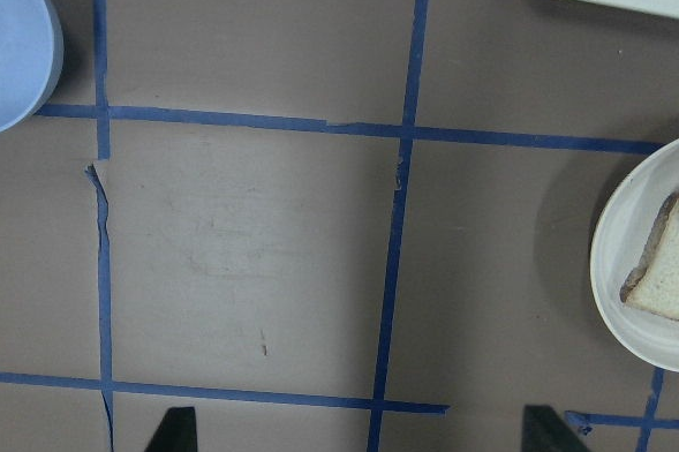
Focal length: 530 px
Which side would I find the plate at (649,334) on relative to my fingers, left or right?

right

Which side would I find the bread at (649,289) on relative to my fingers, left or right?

right

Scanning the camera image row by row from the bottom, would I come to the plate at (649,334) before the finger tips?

No.

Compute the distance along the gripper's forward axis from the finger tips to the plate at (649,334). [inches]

Around 10.9 inches forward.

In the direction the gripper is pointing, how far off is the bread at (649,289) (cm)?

26.2 centimetres from the fingertips.

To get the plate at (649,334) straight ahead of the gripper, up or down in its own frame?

Shift down.

